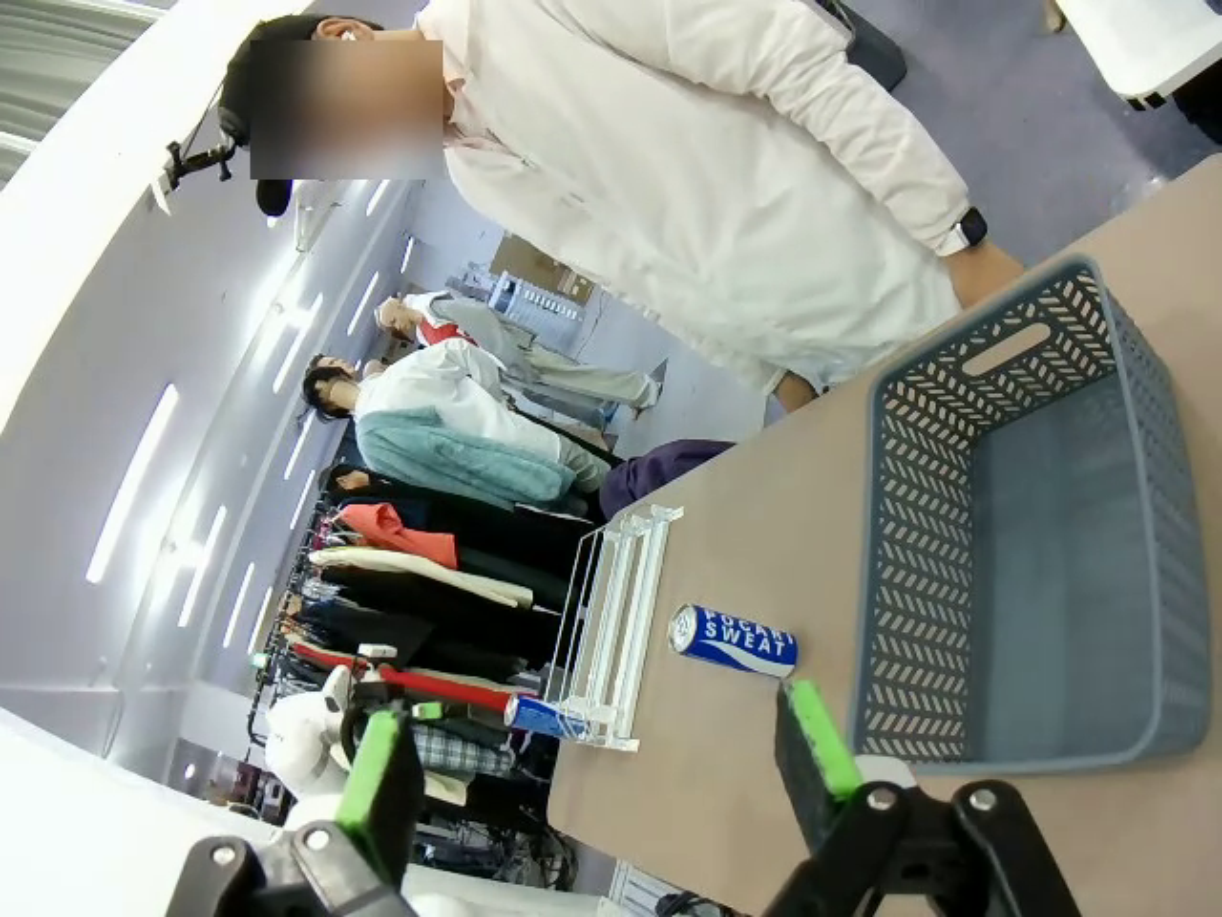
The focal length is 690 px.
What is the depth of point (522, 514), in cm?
213.1
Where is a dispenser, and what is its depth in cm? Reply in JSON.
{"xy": [623, 610], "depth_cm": 112.9}
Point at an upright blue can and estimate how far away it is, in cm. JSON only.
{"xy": [732, 637], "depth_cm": 65.7}
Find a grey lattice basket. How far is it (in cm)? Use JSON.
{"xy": [915, 575], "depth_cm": 47.6}
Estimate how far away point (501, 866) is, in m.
3.079
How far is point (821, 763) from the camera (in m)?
0.105
